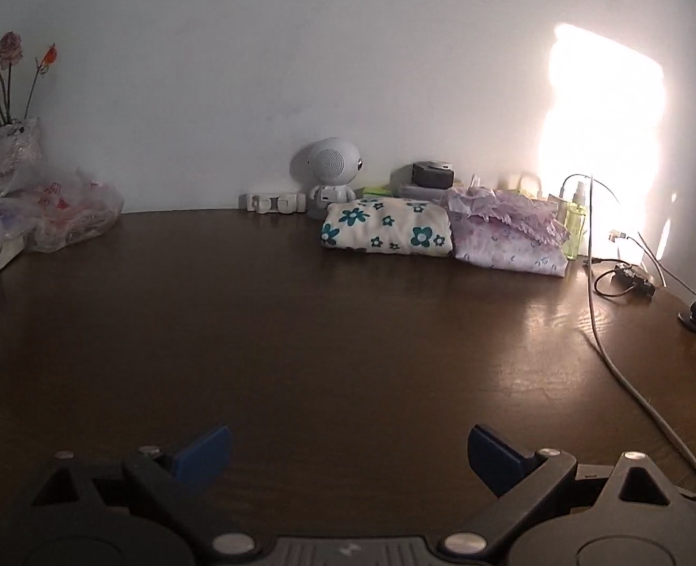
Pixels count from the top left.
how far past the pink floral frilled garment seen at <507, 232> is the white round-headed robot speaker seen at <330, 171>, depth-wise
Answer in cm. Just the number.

14.4

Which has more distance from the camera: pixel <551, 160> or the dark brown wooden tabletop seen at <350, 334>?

pixel <551, 160>

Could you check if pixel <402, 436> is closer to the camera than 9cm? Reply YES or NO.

NO.

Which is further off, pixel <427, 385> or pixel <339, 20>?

pixel <339, 20>

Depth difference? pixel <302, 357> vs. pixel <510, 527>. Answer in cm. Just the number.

22.2

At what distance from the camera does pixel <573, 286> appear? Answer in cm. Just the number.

44.5

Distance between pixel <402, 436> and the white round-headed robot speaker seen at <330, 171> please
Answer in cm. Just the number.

47.0

